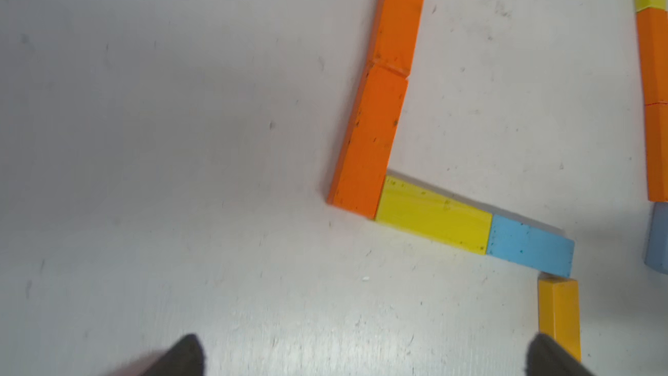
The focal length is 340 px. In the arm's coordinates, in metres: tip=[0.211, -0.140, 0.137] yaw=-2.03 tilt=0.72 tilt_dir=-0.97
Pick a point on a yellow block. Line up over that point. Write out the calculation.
Yellow block: pixel (420, 212)
Spot straight below the gripper: (267, 266)
Offset right in the picture ≈ 0.098 m
Offset up in the picture ≈ 0.028 m
Picture right, in the arm's axes = (cos(yaw), sin(yaw)) = (cos(-2.03), sin(-2.03)) = (-0.443, -0.896)
Picture up, in the arm's axes = (-sin(yaw), cos(yaw)) = (0.896, -0.443)
Move = offset right × picture right + offset up × picture up = 0.098 × (-0.443, -0.896) + 0.028 × (0.896, -0.443) = (-0.018, -0.100) m
New position = tip + move = (0.211, -0.140) + (-0.018, -0.100) = (0.193, -0.240) m
Length of the move = √((-0.018)² + (-0.100)²) = 0.102 m
Already lined up (within 0.02 m)? 0.102 ≥ 0.02, so no
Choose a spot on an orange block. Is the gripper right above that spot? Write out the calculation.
Orange block: pixel (366, 150)
Spot straight below the gripper: (267, 266)
Offset right in the picture ≈ 0.058 m
Offset up in the picture ≈ 0.065 m
Picture right, in the arm's axes = (cos(yaw), sin(yaw)) = (cos(-2.03), sin(-2.03)) = (-0.443, -0.896)
Picture up, in the arm's axes = (-sin(yaw), cos(yaw)) = (0.896, -0.443)
Move = offset right × picture right + offset up × picture up = 0.058 × (-0.443, -0.896) + 0.065 × (0.896, -0.443) = (0.033, -0.081) m
New position = tip + move = (0.211, -0.140) + (0.033, -0.081) = (0.244, -0.221) m
Length of the move = √(0.033² + (-0.081)²) = 0.087 m
Lined up (within 0.02 m)? 0.087 ≥ 0.02, so no
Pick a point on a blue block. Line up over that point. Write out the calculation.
Blue block: pixel (536, 248)
Spot straight below the gripper: (267, 266)
Offset right in the picture ≈ 0.203 m
Offset up in the picture ≈ 0.001 m
Picture right, in the arm's axes = (cos(yaw), sin(yaw)) = (cos(-2.03), sin(-2.03)) = (-0.443, -0.896)
Picture up, in the arm's axes = (-sin(yaw), cos(yaw)) = (0.896, -0.443)
Move = offset right × picture right + offset up × picture up = 0.203 × (-0.443, -0.896) + 0.001 × (0.896, -0.443) = (-0.089, -0.182) m
New position = tip + move = (0.211, -0.140) + (-0.089, -0.182) = (0.122, -0.322) m
Length of the move = √((-0.089)² + (-0.182)²) = 0.203 m
Already lined up (within 0.02 m)? 0.203 ≥ 0.02, so no
